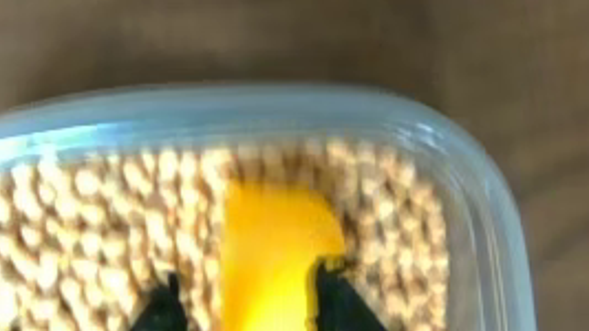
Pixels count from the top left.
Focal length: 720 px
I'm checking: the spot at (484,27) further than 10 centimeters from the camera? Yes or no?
yes
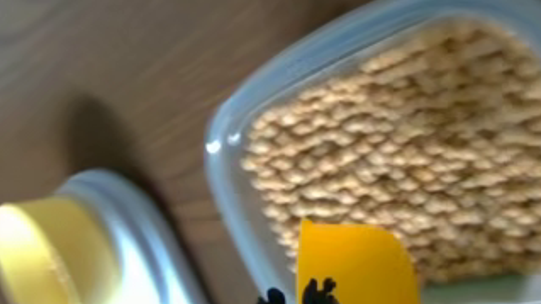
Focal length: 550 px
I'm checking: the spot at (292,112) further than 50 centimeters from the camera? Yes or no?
no
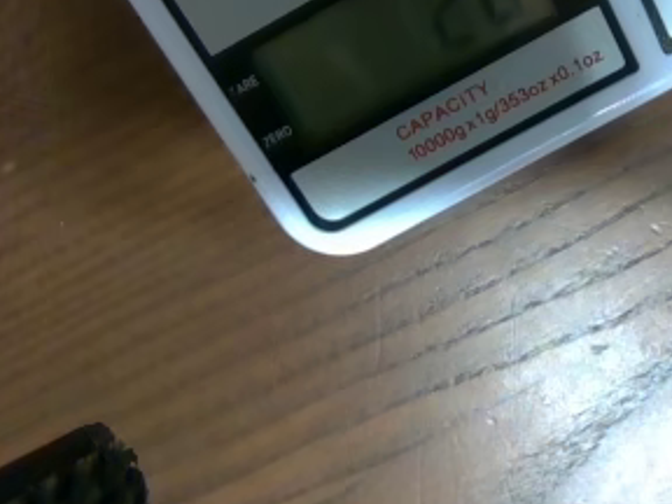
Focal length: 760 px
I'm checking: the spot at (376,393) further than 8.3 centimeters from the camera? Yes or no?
yes
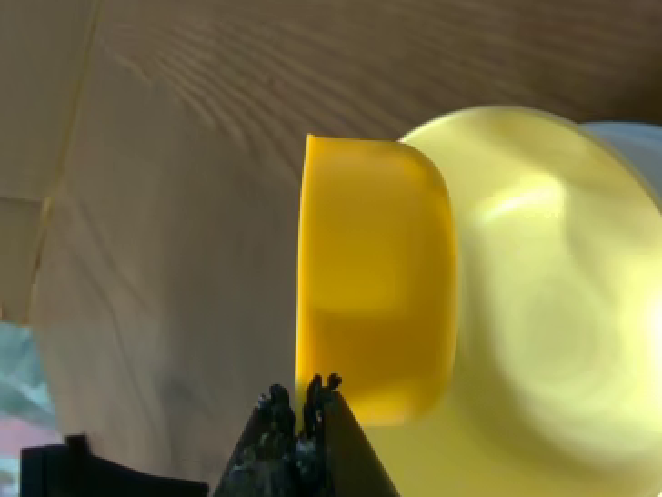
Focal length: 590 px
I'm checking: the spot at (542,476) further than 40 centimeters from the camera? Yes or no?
no
